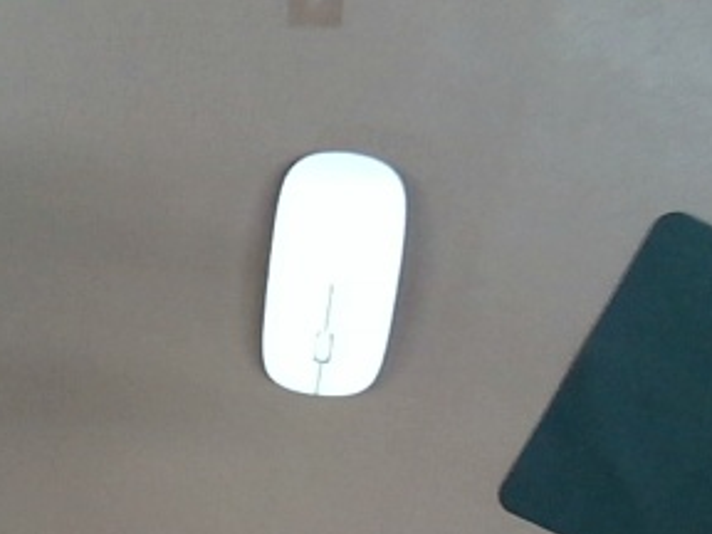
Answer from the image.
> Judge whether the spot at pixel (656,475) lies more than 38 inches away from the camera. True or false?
False
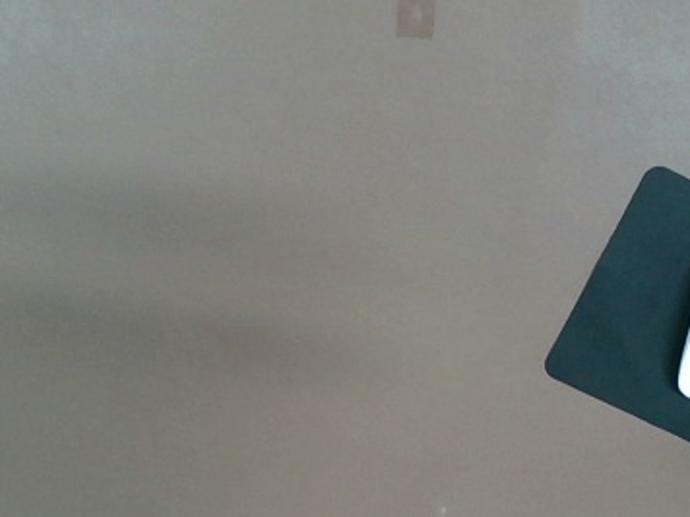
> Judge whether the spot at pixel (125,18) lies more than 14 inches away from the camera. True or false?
True
